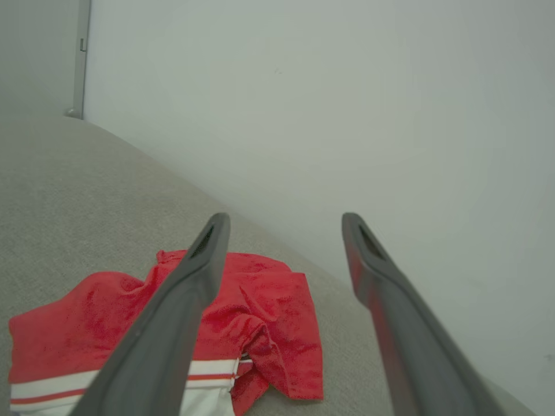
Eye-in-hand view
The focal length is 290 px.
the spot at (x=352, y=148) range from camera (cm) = 58
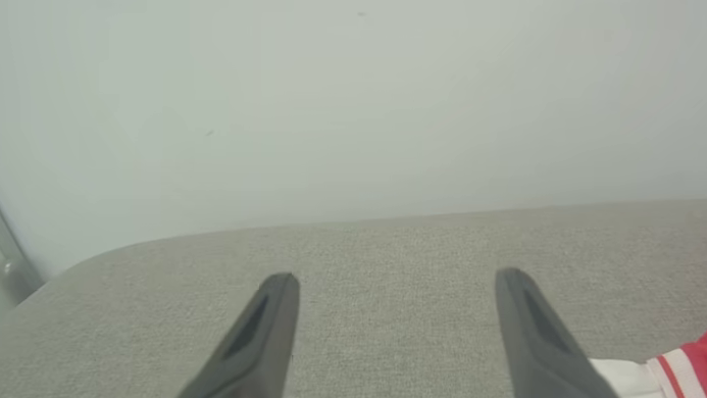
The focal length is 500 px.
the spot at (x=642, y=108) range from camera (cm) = 56
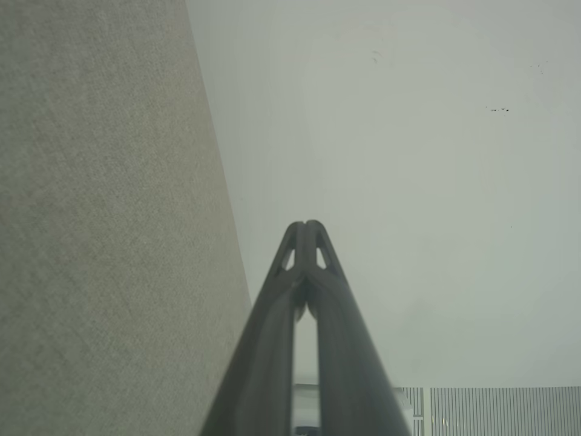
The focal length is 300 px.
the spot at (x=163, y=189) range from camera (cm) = 26
